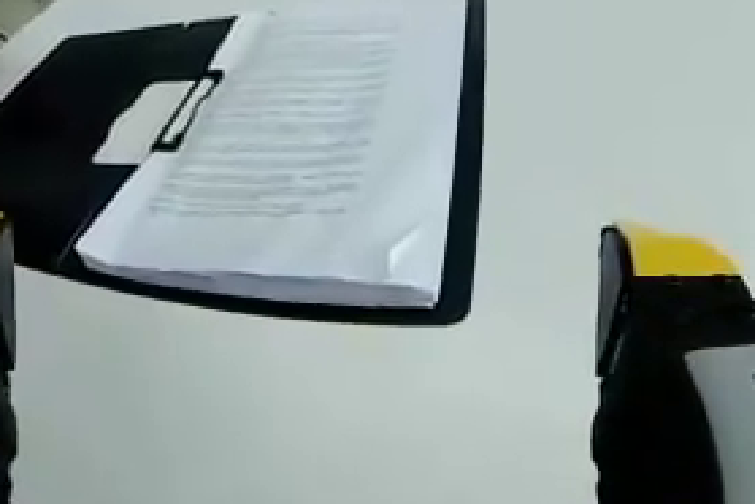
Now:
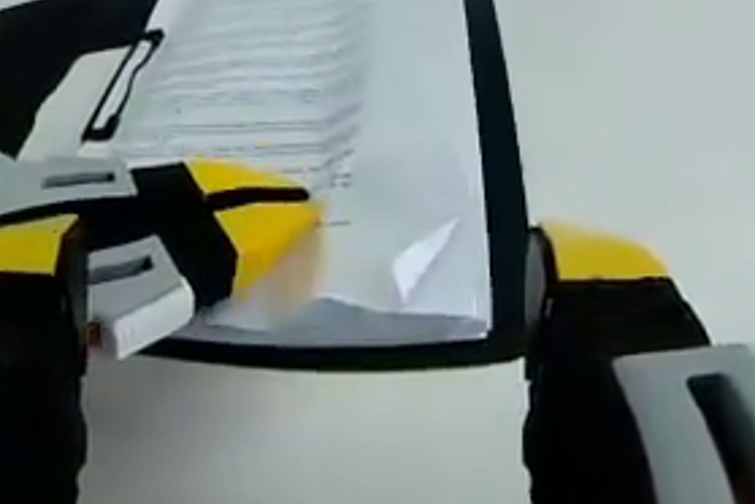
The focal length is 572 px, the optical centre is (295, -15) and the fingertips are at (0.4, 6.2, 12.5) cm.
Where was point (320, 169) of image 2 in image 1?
[335, 183]
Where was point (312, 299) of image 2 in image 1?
[315, 273]
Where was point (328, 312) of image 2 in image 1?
[324, 282]
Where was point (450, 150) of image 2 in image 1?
[432, 176]
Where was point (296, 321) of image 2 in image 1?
[301, 286]
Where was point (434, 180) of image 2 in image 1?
[416, 196]
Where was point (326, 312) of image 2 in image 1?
[322, 281]
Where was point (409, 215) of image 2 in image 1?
[394, 219]
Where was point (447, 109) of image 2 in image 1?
[435, 148]
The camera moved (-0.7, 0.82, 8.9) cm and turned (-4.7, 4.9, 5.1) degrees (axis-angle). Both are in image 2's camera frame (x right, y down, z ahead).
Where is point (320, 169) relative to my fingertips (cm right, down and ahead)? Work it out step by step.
In image 1: (335, 183)
Lens distortion: too large to triangulate
Estimated depth ≈ 22.8 cm
Right of the camera ≈ 1.0 cm
Down from the camera ≈ 7.6 cm
Offset = (right, down, depth) - fingertips = (1.0, 7.6, 22.8) - (0.4, 6.2, 12.5) = (0.6, 1.4, 10.3) cm
Between the fingers? no
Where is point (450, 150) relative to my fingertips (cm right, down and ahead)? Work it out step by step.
In image 1: (432, 176)
Lens distortion: small
With the camera's turn undone = (432, 176) rotated by (4.7, -4.9, -5.1) degrees = (392, 112)
Disparity in x = 392 - 450 = -58 px
Pixels from centre = 392 - 295 = 97 px
Depth = (focal length × move right - pixels from centre × move ahead) / disparity = (572 × (-0.7) - 97 × 8.9) / (-58) = (-400.4 - 863.3) / (-58) = -1263.7 / (-58) = 21.8 cm
Right of the camera ≈ 6.2 cm
Down from the camera ≈ 6.6 cm
Offset = (right, down, depth) - fingertips = (6.2, 6.6, 21.8) - (0.4, 6.2, 12.5) = (5.8, 0.4, 9.3) cm
Between the fingers? no
